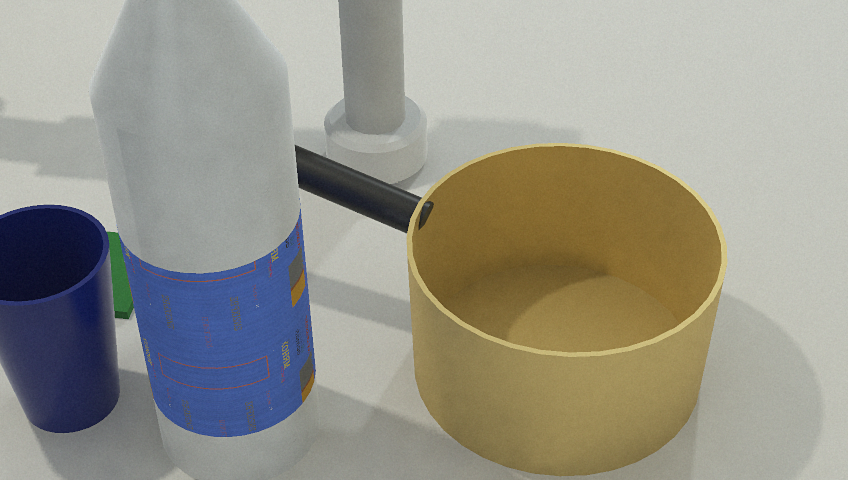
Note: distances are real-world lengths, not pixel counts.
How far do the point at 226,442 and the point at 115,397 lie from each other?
9.7 cm

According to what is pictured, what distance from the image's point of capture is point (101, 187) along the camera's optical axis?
3.049 feet

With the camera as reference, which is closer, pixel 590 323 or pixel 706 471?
pixel 706 471

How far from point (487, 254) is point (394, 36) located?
149mm

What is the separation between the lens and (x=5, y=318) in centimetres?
69.7

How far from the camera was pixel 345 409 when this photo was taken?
2.561ft

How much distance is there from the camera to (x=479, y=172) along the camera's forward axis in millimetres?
799

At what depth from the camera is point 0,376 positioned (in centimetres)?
80.3

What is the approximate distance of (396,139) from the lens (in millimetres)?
907

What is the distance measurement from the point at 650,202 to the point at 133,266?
0.307m

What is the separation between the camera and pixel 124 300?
0.840 m

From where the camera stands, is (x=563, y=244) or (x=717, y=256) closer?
(x=717, y=256)

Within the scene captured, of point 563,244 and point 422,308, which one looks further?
point 563,244

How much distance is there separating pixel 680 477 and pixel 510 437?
95 millimetres

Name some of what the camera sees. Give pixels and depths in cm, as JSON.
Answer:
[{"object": "cup", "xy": [64, 327], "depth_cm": 70.9}]

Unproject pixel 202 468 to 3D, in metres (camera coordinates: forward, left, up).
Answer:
(0.736, 0.117, -0.121)

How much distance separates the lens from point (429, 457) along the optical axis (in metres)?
0.754

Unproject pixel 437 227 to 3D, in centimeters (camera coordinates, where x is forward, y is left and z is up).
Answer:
(79.4, -0.8, 0.7)
